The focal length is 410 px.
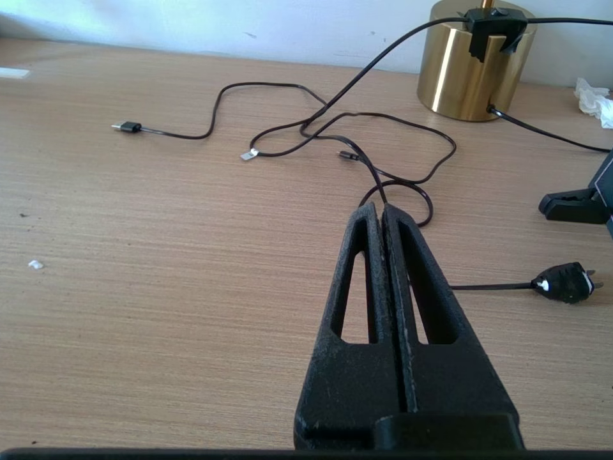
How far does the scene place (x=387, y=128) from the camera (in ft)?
1.64

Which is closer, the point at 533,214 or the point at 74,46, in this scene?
the point at 533,214

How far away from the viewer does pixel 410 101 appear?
1.778 ft

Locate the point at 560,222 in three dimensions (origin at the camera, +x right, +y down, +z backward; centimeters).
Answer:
(26.1, -0.8, -39.7)

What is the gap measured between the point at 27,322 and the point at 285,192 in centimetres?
23.8

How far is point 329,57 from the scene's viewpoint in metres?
0.60

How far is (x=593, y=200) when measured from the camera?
0.40m

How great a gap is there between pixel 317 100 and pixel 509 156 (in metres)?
0.25

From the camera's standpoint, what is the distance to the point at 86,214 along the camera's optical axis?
405 mm

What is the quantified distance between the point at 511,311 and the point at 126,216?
1.174 ft

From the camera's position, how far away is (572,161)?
0.46 metres

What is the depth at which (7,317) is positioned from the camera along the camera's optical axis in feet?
1.09

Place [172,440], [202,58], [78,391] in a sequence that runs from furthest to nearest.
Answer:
[202,58] → [78,391] → [172,440]

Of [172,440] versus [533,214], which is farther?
[533,214]

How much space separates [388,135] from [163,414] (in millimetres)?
373

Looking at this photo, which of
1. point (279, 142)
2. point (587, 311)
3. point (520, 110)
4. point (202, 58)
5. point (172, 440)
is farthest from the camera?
point (202, 58)

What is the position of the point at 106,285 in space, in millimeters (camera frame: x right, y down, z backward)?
(-162, 45, -351)

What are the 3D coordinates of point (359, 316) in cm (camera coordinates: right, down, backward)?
(4.2, 6.8, -32.0)

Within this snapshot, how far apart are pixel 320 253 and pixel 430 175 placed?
15.5 cm

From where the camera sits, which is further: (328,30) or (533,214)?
(328,30)

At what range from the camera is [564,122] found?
1.671 ft

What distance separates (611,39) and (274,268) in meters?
0.56

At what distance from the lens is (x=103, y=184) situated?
0.43m
